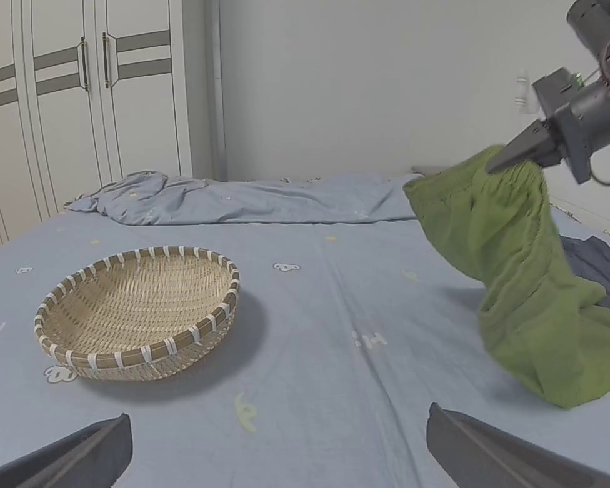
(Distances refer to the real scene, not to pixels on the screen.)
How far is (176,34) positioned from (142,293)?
46.05 inches

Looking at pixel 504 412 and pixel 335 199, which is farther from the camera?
pixel 335 199

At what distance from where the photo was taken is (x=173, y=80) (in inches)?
47.31

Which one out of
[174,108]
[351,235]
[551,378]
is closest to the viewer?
[551,378]

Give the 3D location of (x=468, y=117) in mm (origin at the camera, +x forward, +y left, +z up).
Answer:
(1900, -1049, 807)

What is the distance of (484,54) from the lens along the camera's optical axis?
163.7cm

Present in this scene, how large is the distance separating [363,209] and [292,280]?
0.42 meters

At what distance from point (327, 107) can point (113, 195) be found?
4.236ft

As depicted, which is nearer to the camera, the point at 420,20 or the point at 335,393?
the point at 335,393

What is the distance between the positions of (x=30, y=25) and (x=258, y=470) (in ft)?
6.03

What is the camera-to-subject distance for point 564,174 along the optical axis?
1112mm

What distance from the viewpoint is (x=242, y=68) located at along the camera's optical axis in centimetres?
166.0

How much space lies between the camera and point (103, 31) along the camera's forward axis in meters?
1.07

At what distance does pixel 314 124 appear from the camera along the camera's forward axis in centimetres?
182.7

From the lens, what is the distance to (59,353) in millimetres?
267

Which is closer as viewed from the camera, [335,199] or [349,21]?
[335,199]

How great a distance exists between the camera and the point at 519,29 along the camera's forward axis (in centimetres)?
127.1

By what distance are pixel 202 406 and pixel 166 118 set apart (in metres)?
1.28

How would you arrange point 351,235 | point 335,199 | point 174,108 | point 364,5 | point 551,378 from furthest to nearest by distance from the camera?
point 364,5
point 174,108
point 335,199
point 351,235
point 551,378

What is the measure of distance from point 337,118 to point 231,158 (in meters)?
0.66

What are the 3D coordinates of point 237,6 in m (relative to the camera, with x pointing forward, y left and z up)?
(1.524, 0.348, 1.305)

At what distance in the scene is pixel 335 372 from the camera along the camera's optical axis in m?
0.37

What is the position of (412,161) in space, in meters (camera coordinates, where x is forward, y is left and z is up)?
(1.967, -0.676, 0.517)
